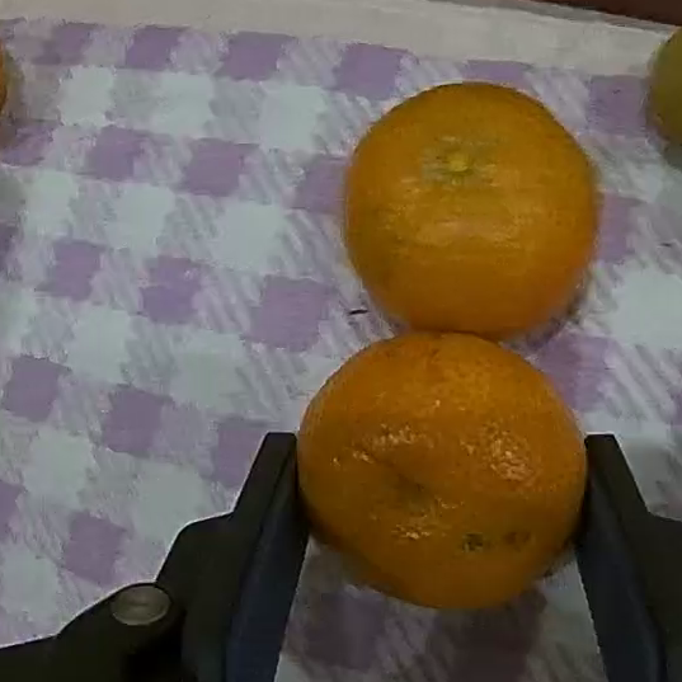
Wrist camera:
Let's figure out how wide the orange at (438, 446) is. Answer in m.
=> Just about 0.040 m.
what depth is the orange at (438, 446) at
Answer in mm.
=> Approximately 98 mm.
